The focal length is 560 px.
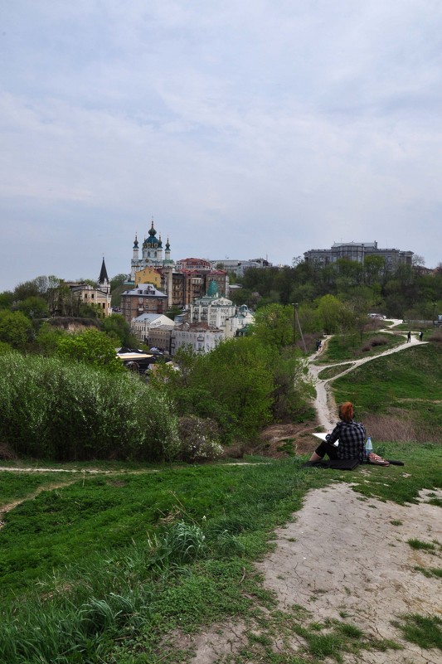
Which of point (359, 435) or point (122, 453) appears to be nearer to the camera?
point (359, 435)

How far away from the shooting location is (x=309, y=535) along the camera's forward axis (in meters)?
7.11

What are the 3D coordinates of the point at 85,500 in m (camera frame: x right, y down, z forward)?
(-2.77, 3.43, 11.33)

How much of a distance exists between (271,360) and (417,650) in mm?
29252

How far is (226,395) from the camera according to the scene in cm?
2758

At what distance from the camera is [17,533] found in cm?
1002

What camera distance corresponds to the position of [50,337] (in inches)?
2276

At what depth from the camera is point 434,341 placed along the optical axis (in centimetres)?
4281

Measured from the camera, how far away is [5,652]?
4684 millimetres

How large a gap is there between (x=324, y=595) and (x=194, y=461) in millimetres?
11606

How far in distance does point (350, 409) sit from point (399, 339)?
128 ft

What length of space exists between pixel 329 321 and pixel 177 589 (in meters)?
55.9

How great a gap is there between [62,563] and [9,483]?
5528 millimetres

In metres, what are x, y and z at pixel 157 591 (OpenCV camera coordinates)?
(-0.63, 2.58, 5.53)

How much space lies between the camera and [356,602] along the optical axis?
5.67 m

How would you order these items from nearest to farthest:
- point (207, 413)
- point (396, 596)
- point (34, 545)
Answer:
point (396, 596) < point (34, 545) < point (207, 413)

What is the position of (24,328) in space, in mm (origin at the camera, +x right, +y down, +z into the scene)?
(-23443, -396, 66375)

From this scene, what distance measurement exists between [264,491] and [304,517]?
1345mm

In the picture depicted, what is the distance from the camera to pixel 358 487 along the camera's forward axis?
910 centimetres

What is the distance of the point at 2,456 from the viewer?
16219 millimetres

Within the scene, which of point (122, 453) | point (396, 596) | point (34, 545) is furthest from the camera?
point (122, 453)

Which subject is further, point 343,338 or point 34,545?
point 343,338

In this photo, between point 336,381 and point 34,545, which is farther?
point 336,381
